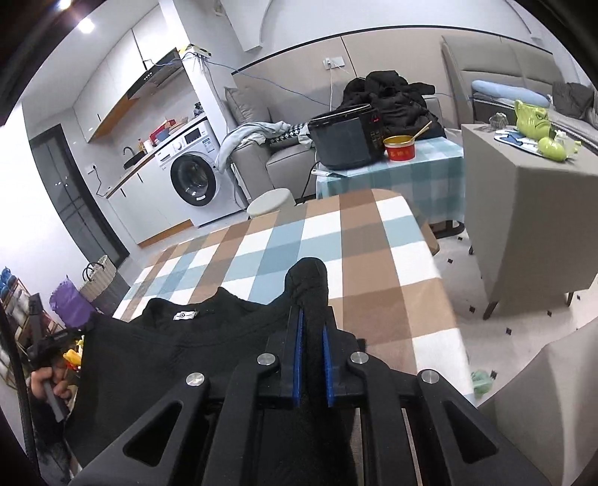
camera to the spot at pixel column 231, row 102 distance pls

About 62.9 inches

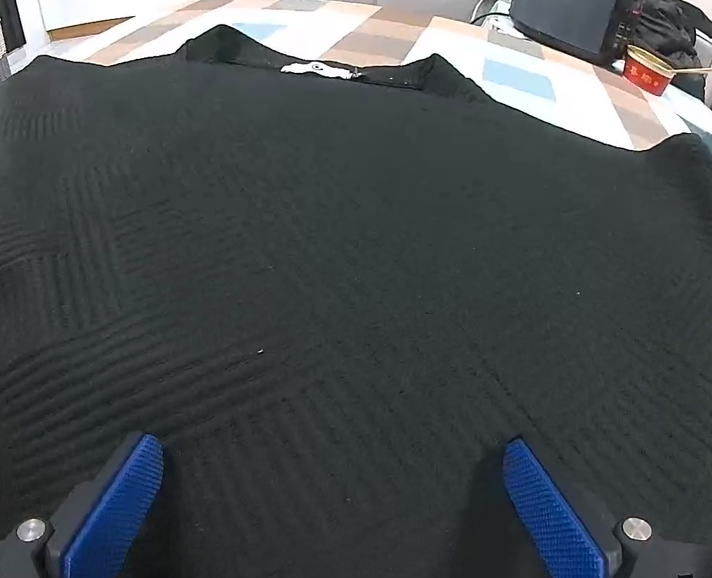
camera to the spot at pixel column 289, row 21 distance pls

About 17.6 inches

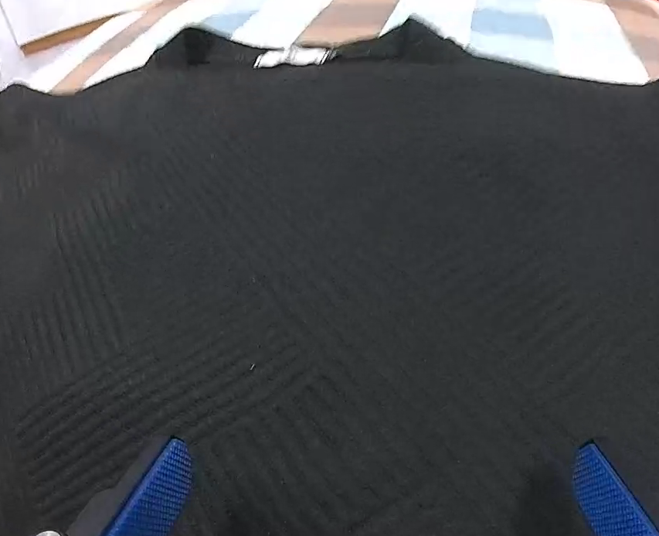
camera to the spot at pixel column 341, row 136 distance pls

About 9.5 inches

